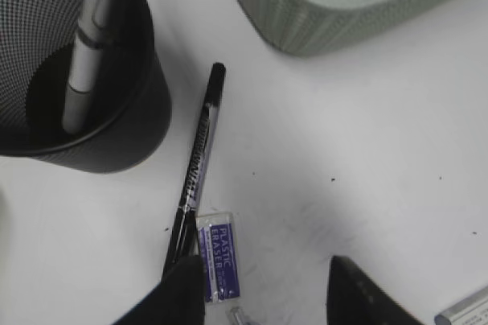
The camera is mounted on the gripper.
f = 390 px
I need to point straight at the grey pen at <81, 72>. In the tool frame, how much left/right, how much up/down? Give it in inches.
left by 3.0 inches / up by 2.3 inches
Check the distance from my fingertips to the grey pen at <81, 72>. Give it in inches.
approx. 4.6 inches
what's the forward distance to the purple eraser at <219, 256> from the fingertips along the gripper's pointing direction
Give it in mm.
approx. 95 millimetres
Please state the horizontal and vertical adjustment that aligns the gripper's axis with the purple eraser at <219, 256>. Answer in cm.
left by 2.5 centimetres / down by 4.7 centimetres
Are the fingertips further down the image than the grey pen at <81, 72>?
yes
